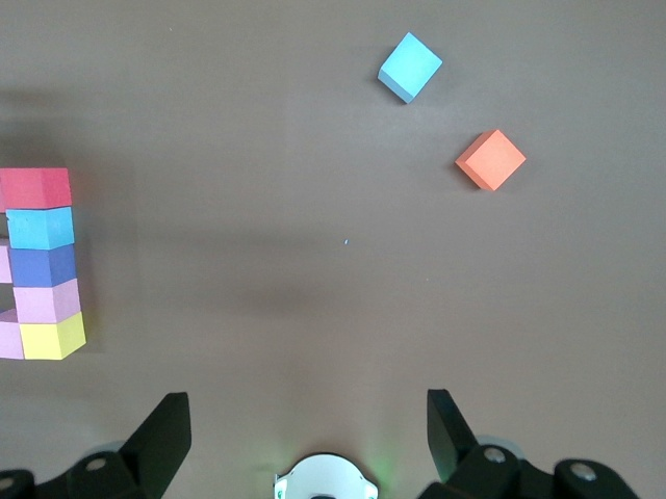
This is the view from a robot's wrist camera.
what's the real distance the spot at pixel (395, 334) to the spot at pixel (112, 124)
Measure in millimetres. 564 mm.
Depth of the spot at pixel (209, 217) from the viewer? Measure in millimetres. 648 mm.
For this image, is the spot at pixel (65, 429) less than 300 mm away from the camera? No.
What's the distance from my viewpoint to the spot at pixel (112, 124)? Measure in millimetres. 622 mm.
The spot at pixel (65, 429) to the spot at pixel (209, 217), how far? Measure in millimetres. 495 mm.
Work out how far the spot at pixel (478, 425) is from the spot at pixel (599, 213). Measure in millimetres. 410 mm.
Where along the depth axis is the spot at pixel (599, 213), counting from the camera? Measure in millimetres. 624 mm.
